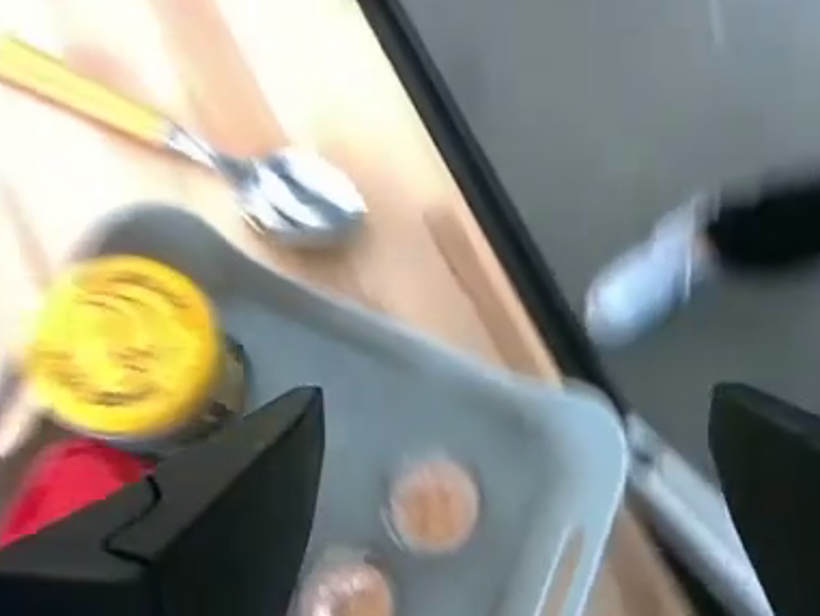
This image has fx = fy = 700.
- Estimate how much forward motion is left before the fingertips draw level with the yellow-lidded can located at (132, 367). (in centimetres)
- roughly 7.0 cm
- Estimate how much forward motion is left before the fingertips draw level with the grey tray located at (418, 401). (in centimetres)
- roughly 17.3 cm
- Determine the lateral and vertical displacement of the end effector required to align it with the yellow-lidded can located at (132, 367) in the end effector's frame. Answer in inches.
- 3.8 in to the left, 1.1 in down
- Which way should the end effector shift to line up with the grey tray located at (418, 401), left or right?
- left
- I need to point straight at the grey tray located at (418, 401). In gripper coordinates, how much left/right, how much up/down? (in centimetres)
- 2.7 cm to the left, 9.4 cm down
